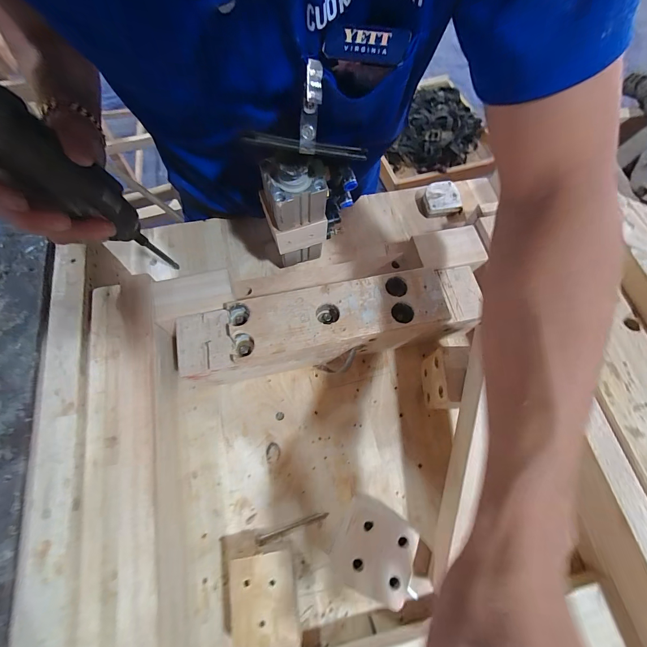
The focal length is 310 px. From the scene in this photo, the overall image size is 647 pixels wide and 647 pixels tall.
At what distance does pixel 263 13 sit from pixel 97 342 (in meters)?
0.311

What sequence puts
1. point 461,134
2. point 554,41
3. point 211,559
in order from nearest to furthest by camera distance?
point 554,41 → point 211,559 → point 461,134

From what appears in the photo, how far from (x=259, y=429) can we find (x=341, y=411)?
0.317 feet

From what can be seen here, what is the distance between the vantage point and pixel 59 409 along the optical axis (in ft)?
0.941

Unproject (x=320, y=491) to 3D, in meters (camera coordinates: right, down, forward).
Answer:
(-0.003, 0.181, 0.341)

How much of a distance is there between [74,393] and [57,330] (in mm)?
69

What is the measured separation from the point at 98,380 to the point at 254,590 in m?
0.241

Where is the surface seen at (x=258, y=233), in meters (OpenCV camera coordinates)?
(-0.095, -0.130, 0.456)

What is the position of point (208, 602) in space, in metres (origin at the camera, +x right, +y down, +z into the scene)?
(-0.111, 0.270, 0.305)

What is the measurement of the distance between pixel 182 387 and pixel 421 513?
0.301 meters

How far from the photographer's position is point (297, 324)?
1.048 ft

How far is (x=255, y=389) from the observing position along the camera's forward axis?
1.242 feet

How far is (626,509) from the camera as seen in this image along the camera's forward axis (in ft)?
0.881

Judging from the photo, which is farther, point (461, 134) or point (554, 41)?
point (461, 134)

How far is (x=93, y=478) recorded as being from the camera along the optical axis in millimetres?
274

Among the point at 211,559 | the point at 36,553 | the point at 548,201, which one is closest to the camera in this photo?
the point at 548,201

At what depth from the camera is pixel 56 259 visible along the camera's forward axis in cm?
34.0

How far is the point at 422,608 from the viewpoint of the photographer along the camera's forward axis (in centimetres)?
30.1

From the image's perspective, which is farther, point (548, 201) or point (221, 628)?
point (221, 628)

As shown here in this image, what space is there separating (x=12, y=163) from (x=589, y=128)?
353mm

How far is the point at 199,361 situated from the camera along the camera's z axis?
1.048 ft

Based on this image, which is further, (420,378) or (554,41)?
(420,378)

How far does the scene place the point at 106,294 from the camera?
0.340 m
